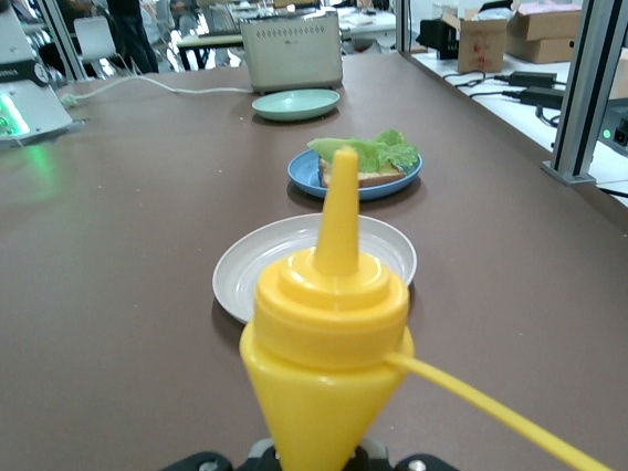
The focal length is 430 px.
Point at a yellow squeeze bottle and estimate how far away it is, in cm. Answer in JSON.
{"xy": [330, 315], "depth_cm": 9.0}
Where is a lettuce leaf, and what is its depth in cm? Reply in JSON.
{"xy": [389, 148], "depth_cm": 63.1}
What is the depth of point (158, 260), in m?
0.49
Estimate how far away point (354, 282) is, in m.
0.10
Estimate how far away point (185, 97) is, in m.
1.17
